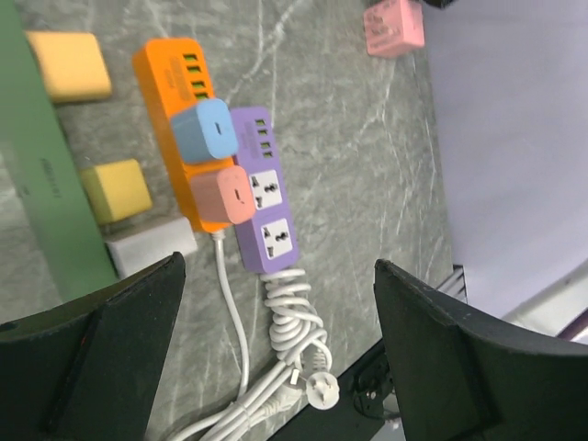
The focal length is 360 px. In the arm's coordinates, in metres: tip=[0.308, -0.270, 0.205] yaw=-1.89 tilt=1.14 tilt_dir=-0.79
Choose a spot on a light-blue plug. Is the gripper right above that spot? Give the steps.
Light-blue plug: pixel (203, 129)
Where the gripper would land: (119, 254)
Offset right in the picture ≈ 0.028 m
Offset up in the picture ≈ 0.090 m
Picture right, in the arm's axes = (cos(yaw), sin(yaw)) = (cos(-1.89), sin(-1.89)) = (-0.314, -0.949)
Picture up, in the arm's axes = (-sin(yaw), cos(yaw)) = (0.949, -0.314)
Move = offset right × picture right + offset up × picture up = 0.028 × (-0.314, -0.949) + 0.090 × (0.949, -0.314) = (0.077, -0.055) m
Goal = tip + move = (0.308, -0.270) + (0.077, -0.055) = (0.385, -0.325) m
Distance to move = √(0.077² + (-0.055)²) = 0.095 m
Lined up (within 0.02 m)? 0.095 ≥ 0.02, so no
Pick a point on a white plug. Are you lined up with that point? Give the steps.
White plug: pixel (322, 385)
Where the gripper would land: (119, 254)
Offset right in the picture ≈ 0.176 m
Offset up in the picture ≈ -0.129 m
Picture right, in the arm's axes = (cos(yaw), sin(yaw)) = (cos(-1.89), sin(-1.89)) = (-0.314, -0.949)
Picture up, in the arm's axes = (-sin(yaw), cos(yaw)) = (0.949, -0.314)
Move = offset right × picture right + offset up × picture up = 0.176 × (-0.314, -0.949) + (-0.129) × (0.949, -0.314) = (-0.178, -0.127) m
Goal = tip + move = (0.308, -0.270) + (-0.178, -0.127) = (0.130, -0.397) m
Distance to move = √((-0.178)² + (-0.127)²) = 0.219 m
Lined up (within 0.02 m)? 0.219 ≥ 0.02, so no
